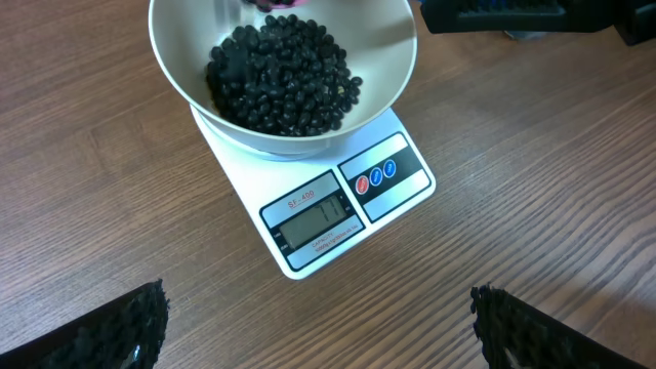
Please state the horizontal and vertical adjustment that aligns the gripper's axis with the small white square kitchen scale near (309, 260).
Left 0.015 meters; down 0.091 meters.
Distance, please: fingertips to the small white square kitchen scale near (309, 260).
About 0.161 meters.
